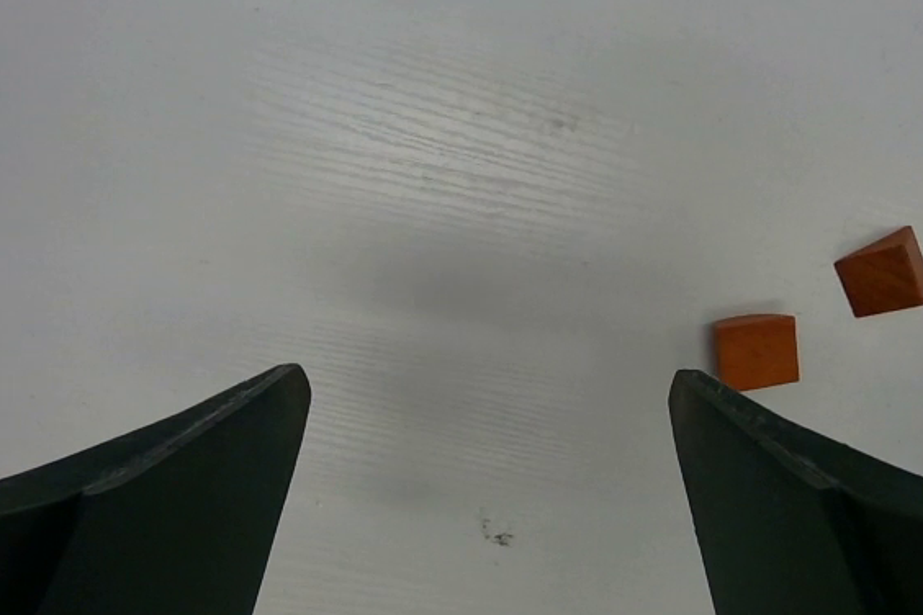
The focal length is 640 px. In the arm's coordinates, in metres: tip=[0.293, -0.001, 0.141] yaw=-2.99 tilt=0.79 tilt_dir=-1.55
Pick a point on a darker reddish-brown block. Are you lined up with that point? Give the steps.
Darker reddish-brown block: pixel (882, 270)
Spot straight below the gripper: (459, 318)
Gap right in the picture ≈ 0.185 m
Gap up in the picture ≈ 0.021 m
Picture right, in the arm's axes = (cos(yaw), sin(yaw)) = (cos(-2.99), sin(-2.99)) = (-0.989, -0.151)
Picture up, in the arm's axes = (-sin(yaw), cos(yaw)) = (0.151, -0.989)
Move = gap right * picture right + gap up * picture up = 0.185 * (-0.989, -0.151) + 0.021 * (0.151, -0.989) = (-0.180, -0.049) m
Goal = tip + move = (0.293, -0.001) + (-0.180, -0.049) = (0.113, -0.050) m
Length of the move = sqrt((-0.180)^2 + (-0.049)^2) = 0.187 m
Lined up (within 0.02 m)? 0.187 >= 0.02, so no
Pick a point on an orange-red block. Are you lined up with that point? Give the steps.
Orange-red block: pixel (756, 350)
Spot straight below the gripper: (459, 318)
Gap right in the picture ≈ 0.125 m
Gap up in the picture ≈ -0.013 m
Picture right, in the arm's axes = (cos(yaw), sin(yaw)) = (cos(-2.99), sin(-2.99)) = (-0.989, -0.151)
Picture up, in the arm's axes = (-sin(yaw), cos(yaw)) = (0.151, -0.989)
Move = gap right * picture right + gap up * picture up = 0.125 * (-0.989, -0.151) + (-0.013) * (0.151, -0.989) = (-0.126, -0.006) m
Goal = tip + move = (0.293, -0.001) + (-0.126, -0.006) = (0.167, -0.007) m
Length of the move = sqrt((-0.126)^2 + (-0.006)^2) = 0.126 m
Lined up (within 0.02 m)? 0.126 >= 0.02, so no
